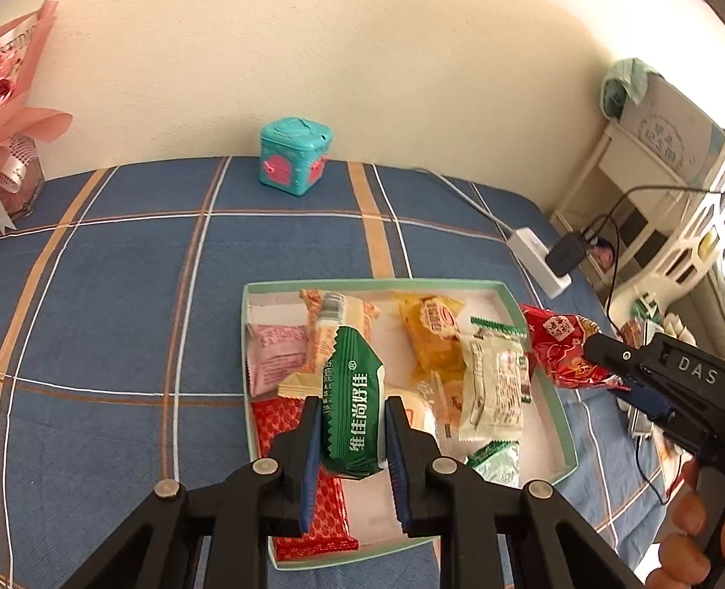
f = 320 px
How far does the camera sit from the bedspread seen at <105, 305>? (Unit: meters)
0.245 meters
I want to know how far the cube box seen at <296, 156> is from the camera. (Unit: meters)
0.362 meters
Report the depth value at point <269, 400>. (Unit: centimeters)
22.2 centimeters
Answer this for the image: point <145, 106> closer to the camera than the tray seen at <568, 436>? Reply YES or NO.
NO
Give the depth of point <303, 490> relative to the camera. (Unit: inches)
2.7 inches
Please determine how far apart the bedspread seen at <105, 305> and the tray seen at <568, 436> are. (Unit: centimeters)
48.4 centimeters
